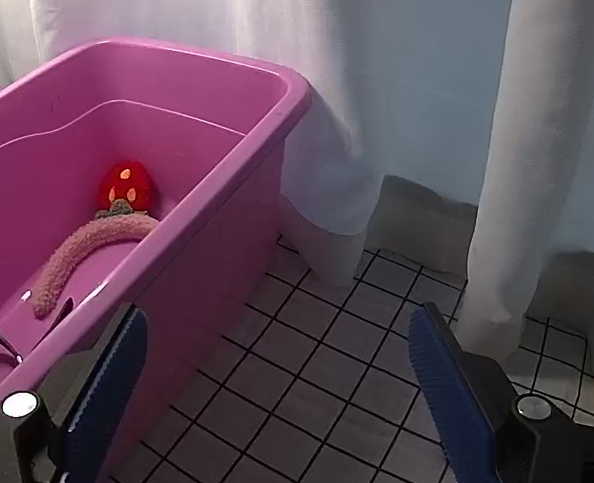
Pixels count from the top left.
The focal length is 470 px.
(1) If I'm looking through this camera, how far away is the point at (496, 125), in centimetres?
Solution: 25.3 centimeters
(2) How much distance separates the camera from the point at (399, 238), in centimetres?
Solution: 45.0 centimeters
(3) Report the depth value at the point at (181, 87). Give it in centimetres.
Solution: 39.2 centimeters
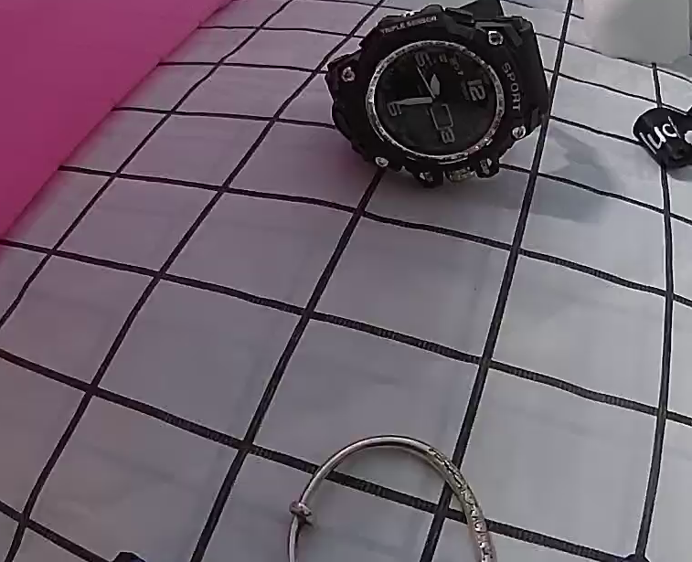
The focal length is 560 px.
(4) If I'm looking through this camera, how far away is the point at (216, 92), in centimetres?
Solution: 22.1 centimeters
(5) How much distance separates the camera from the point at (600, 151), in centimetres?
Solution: 18.6 centimeters
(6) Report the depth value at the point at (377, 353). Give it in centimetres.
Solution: 13.6 centimeters
